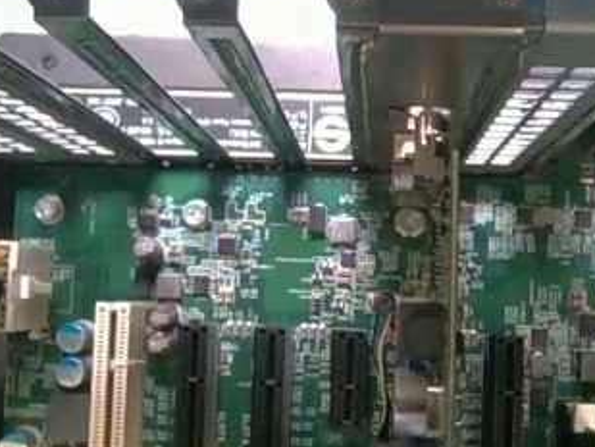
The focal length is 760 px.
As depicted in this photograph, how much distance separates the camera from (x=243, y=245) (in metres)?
0.211

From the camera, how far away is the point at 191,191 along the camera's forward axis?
214 millimetres

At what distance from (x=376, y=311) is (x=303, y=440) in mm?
40

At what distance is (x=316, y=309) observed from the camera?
20.7cm

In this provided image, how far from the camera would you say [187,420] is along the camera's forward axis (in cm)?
20.3

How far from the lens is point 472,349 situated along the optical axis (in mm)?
201

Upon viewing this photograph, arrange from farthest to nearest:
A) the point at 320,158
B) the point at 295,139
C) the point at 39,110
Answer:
the point at 320,158 → the point at 295,139 → the point at 39,110

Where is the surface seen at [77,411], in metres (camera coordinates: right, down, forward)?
(-0.059, 0.051, 0.205)

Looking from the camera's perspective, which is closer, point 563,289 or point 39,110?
point 39,110

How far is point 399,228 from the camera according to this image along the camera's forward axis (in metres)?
0.206

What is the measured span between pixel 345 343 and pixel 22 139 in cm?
9.6

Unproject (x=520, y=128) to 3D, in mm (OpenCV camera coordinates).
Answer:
(46, -19, 153)

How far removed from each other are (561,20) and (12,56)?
8.5 cm

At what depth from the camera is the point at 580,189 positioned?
0.665ft

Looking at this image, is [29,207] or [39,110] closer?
[39,110]

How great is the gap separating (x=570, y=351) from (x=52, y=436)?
0.465ft

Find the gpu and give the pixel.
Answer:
(449, 426)

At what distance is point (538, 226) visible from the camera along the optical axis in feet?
0.666
